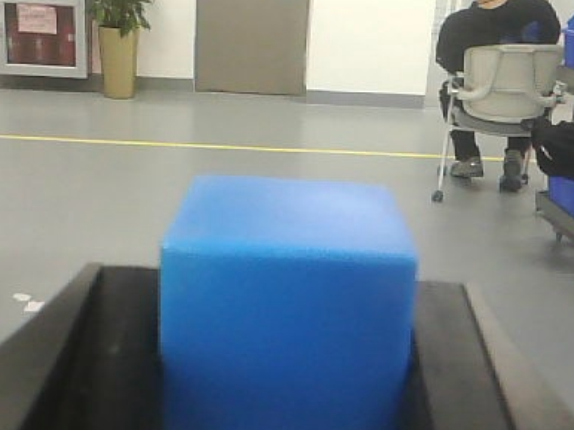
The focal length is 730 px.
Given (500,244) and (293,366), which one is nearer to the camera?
(293,366)

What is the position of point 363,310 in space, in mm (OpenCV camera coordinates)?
(9, 12, 92)

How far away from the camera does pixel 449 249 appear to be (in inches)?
116.46

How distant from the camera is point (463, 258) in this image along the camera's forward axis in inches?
113.53

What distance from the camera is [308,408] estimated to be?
98mm

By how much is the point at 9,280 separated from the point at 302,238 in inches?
100.15

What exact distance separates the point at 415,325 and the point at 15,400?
50 mm

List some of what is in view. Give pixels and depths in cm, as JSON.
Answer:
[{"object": "blue block", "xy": [286, 325], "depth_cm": 9.3}]

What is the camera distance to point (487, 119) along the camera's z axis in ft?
11.22

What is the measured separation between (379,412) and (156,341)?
3.0 cm

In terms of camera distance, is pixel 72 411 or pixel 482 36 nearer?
pixel 72 411

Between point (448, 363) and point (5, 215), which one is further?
point (5, 215)

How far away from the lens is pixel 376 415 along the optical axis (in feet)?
0.32

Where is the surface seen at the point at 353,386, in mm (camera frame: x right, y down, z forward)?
(8, 22, 96)

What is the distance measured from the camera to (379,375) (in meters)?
0.10

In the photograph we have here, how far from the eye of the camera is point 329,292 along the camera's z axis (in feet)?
0.30

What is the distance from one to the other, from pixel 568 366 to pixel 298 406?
7.481 feet

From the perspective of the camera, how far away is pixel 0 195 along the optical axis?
321.0cm
